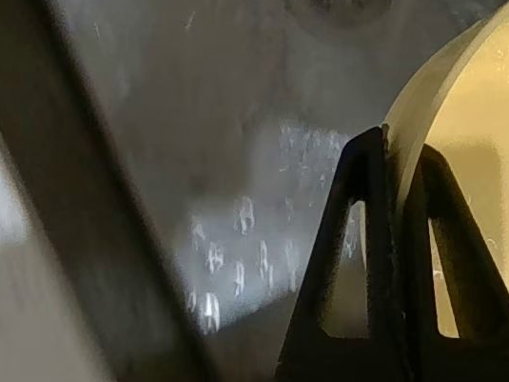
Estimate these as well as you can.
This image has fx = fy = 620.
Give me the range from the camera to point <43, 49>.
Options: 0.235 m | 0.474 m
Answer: 0.474 m
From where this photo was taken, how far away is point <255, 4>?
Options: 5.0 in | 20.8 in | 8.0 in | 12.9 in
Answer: 20.8 in
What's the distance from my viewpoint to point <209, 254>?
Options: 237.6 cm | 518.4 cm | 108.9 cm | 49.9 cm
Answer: 49.9 cm
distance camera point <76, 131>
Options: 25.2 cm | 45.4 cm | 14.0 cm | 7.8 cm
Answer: 45.4 cm
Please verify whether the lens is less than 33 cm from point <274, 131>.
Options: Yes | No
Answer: No
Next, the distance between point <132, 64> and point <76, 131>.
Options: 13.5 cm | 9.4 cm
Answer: 9.4 cm
